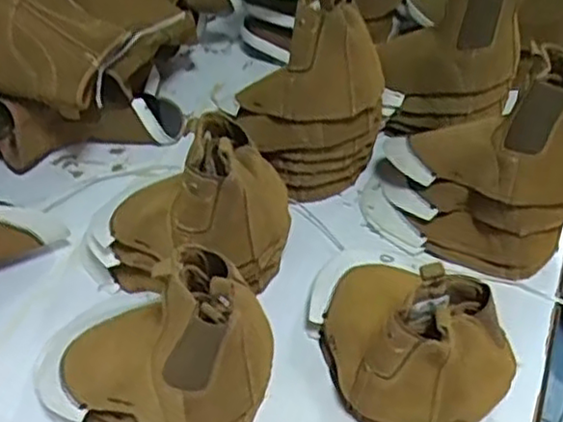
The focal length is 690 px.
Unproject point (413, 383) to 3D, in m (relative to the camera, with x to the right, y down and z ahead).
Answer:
(0.121, 0.159, 0.631)

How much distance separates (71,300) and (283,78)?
37.8 centimetres

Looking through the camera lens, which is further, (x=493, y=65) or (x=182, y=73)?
(x=182, y=73)

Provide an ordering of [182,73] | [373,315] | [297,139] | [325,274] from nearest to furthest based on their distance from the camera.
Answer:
[373,315] < [325,274] < [297,139] < [182,73]

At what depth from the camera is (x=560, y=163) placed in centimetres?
74.8

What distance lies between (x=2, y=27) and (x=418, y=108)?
1.891ft

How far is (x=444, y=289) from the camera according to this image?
2.060ft

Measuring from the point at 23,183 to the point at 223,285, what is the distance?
543 millimetres

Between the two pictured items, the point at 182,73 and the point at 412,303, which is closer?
the point at 412,303

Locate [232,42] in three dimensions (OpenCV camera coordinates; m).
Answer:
(-0.090, -0.313, 1.289)

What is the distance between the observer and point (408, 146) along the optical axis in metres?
0.897

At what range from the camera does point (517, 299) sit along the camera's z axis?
80.7 centimetres

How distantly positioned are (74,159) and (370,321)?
0.564 meters

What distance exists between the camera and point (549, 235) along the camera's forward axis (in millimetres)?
812

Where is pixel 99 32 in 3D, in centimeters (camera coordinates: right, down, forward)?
(-24.3, -24.0, 93.5)

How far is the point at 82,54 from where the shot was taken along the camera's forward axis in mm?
918

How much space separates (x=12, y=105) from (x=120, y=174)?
0.558 ft

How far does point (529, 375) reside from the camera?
0.740m

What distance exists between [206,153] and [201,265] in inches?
5.40

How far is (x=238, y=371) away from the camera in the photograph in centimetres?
62.8

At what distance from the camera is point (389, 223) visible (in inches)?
35.83

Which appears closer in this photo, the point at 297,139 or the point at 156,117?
the point at 297,139

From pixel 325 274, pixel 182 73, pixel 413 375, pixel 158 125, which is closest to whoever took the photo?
pixel 413 375
